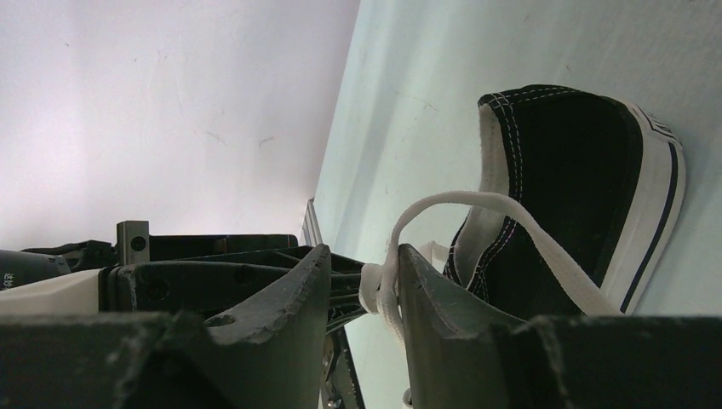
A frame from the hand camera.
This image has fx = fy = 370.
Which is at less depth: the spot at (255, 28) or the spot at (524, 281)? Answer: The spot at (524, 281)
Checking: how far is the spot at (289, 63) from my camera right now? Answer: About 67.3 centimetres
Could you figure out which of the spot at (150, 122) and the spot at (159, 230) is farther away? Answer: The spot at (159, 230)
